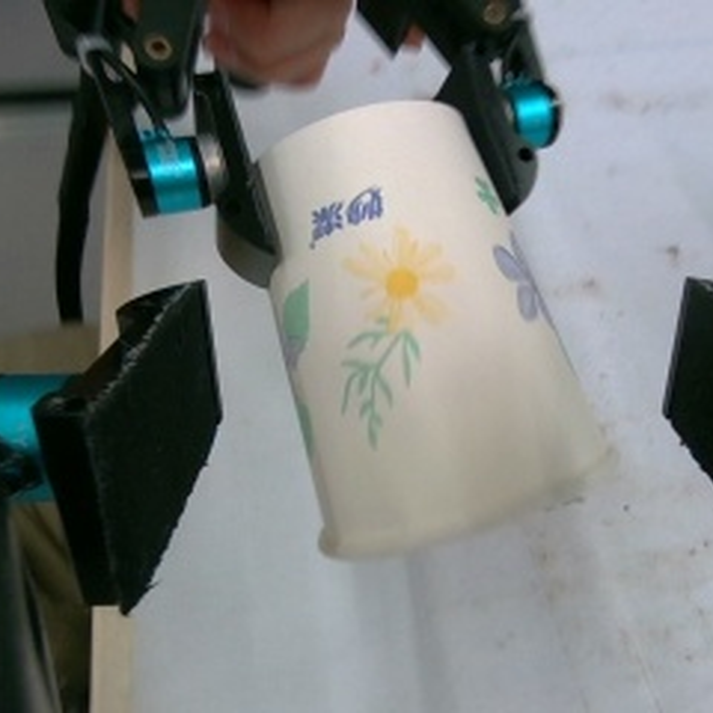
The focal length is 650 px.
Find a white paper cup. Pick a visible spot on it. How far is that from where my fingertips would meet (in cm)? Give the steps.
Where the fingertips would meet: at (442, 393), depth ≈ 11.2 cm
White paper cup: at (450, 429), depth ≈ 11.5 cm
Ahead = object depth - fingertip depth = 11.5 - 11.2 = 0.3 cm
Right of the fingertips ≈ 0.2 cm
Down from the fingertips ≈ 0.7 cm
Straight-line distance = √(ahead² + right² + down²) = √(0.3² + 0.2² + 0.7²) = 0.8 cm
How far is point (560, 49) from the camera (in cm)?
41.3
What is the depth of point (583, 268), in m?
0.309
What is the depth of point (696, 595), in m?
0.226
